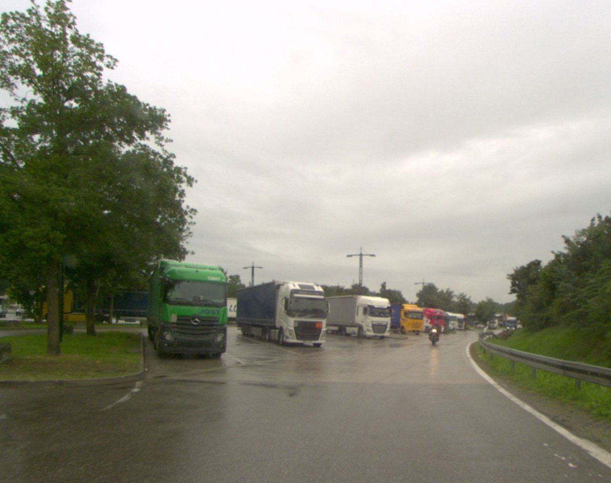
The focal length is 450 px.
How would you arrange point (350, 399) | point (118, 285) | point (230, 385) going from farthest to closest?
point (118, 285)
point (230, 385)
point (350, 399)

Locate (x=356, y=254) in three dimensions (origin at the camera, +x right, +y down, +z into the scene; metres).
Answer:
(6.57, 1.57, 54.82)

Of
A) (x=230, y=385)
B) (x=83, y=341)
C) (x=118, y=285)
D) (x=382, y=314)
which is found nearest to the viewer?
(x=230, y=385)

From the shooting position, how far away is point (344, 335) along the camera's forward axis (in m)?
44.2

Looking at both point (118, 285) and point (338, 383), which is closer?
point (338, 383)

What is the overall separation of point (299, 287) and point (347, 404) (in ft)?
61.4

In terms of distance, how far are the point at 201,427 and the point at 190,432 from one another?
315 mm

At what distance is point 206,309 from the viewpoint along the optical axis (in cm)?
1803

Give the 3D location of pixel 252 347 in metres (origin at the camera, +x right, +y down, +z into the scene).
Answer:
(-2.81, 5.99, 25.28)

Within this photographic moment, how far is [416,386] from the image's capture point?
1060 centimetres

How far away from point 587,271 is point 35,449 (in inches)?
681

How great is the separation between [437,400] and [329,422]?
279cm

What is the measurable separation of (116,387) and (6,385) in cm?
215

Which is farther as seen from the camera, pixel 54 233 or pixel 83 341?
pixel 83 341

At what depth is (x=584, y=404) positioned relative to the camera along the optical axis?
718 centimetres

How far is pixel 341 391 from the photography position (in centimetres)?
1017

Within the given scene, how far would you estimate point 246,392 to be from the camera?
10456 mm

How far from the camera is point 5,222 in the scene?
13.2 meters

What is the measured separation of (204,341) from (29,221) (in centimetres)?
680

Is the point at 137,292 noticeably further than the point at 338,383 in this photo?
Yes

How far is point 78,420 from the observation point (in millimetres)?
7964

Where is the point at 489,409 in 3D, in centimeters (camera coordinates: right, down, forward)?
(344, 309, 752)

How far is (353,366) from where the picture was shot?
52.2ft
